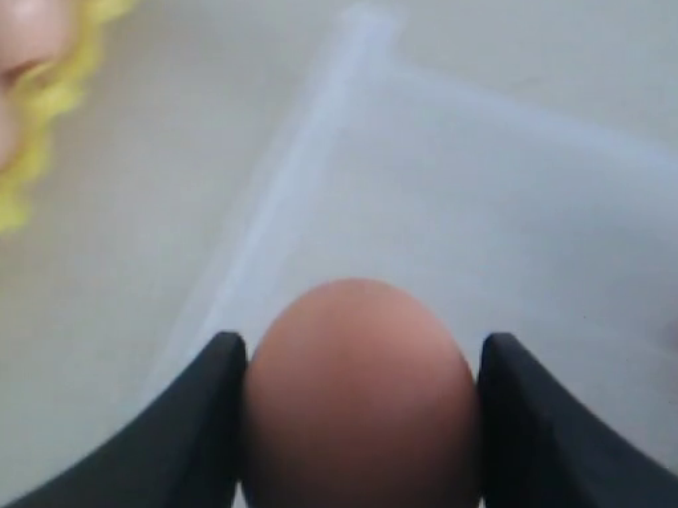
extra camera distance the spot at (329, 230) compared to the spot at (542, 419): 18.6 cm
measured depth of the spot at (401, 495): 9.3 cm
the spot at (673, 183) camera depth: 28.6 cm
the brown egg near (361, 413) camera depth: 9.4 cm
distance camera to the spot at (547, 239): 27.6 cm
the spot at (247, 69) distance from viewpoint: 30.8 cm
